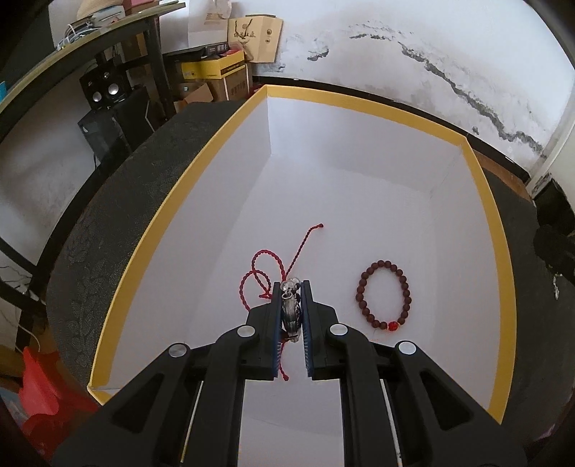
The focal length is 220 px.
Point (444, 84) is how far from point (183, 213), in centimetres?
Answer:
Estimated: 162.2 centimetres.
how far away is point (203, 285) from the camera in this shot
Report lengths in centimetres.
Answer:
Close to 19.4 centimetres.
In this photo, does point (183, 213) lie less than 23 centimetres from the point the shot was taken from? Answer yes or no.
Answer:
Yes
